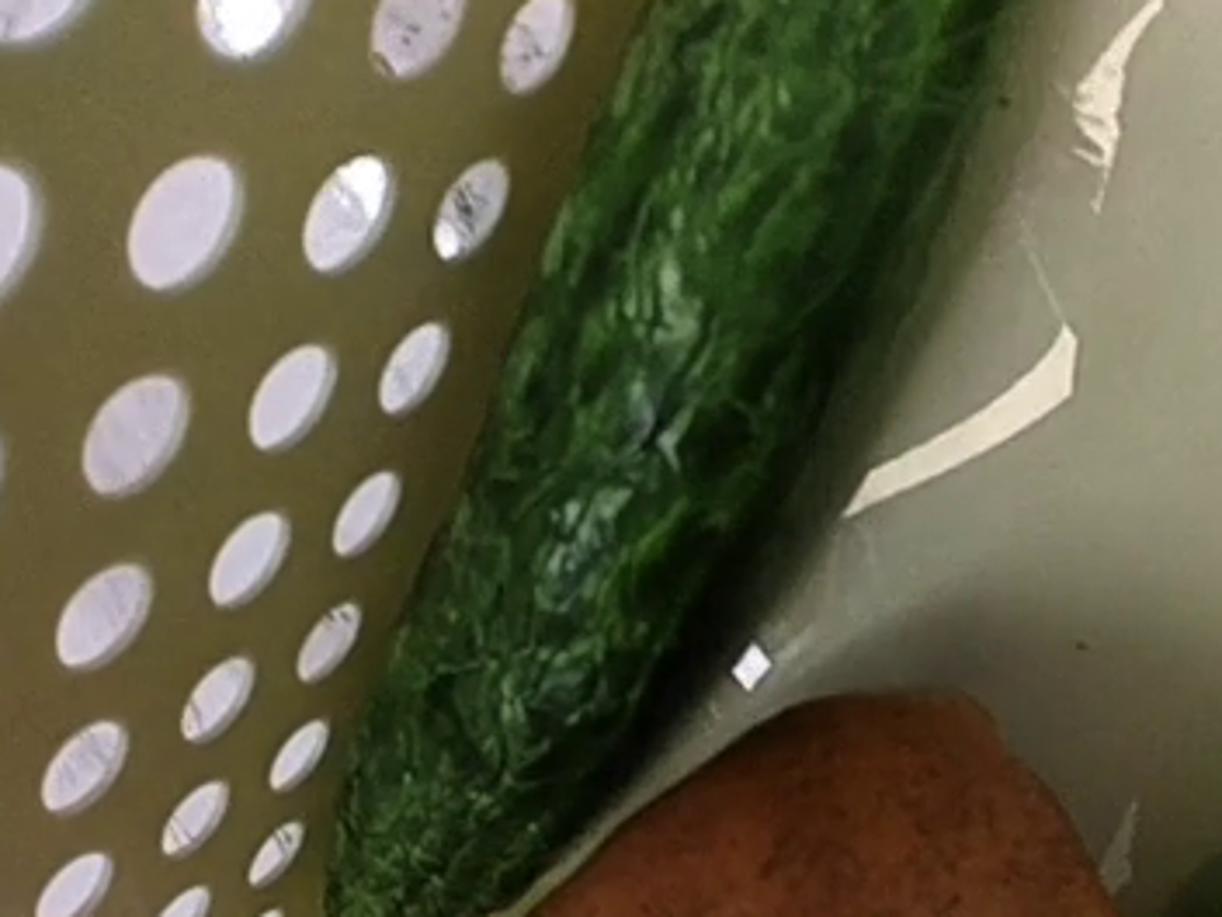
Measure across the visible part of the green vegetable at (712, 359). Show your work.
Real size ≈ 2.4 cm
Edges: (537, 288), (823, 405)
Size in the image = √((823 − 537)² + (405 − 288)²) = 309 px
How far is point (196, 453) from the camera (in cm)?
7.7
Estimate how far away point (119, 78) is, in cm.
5.4
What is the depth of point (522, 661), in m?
0.098
